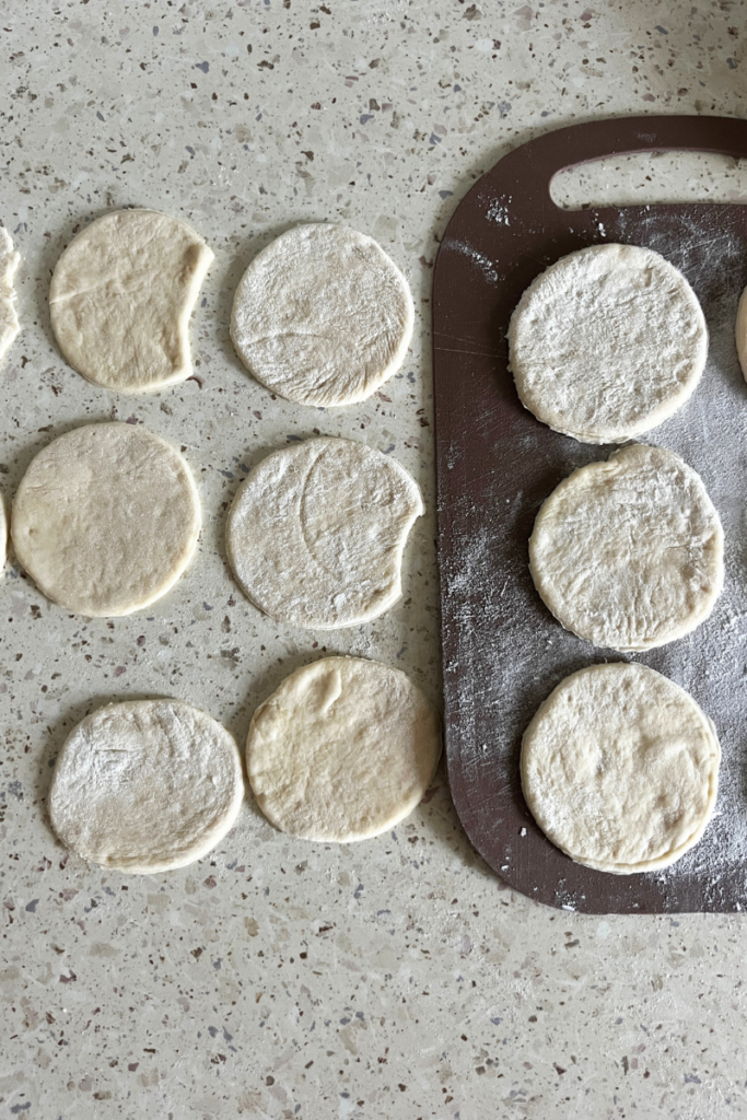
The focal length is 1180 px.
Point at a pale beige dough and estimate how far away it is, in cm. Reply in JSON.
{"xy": [619, 767], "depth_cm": 50.5}
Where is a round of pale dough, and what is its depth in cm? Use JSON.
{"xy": [629, 551], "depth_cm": 51.2}
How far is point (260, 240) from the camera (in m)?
0.54
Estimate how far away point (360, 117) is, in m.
0.55
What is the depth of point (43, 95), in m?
0.55
